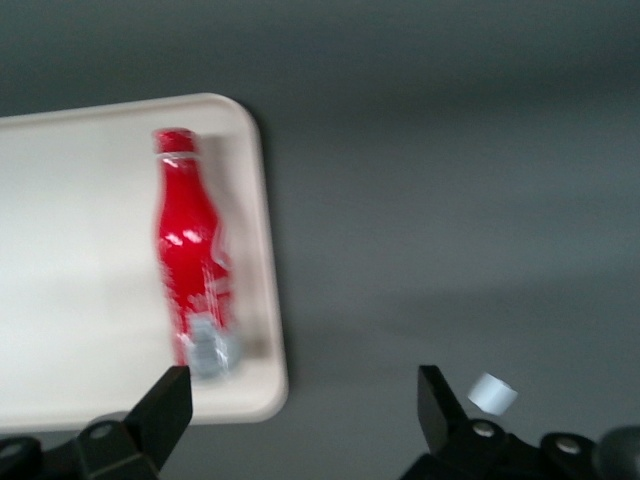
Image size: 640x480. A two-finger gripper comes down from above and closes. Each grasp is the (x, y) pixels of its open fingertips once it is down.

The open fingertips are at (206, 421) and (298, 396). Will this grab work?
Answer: No

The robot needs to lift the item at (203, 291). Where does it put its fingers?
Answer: [[159, 274], [242, 229]]

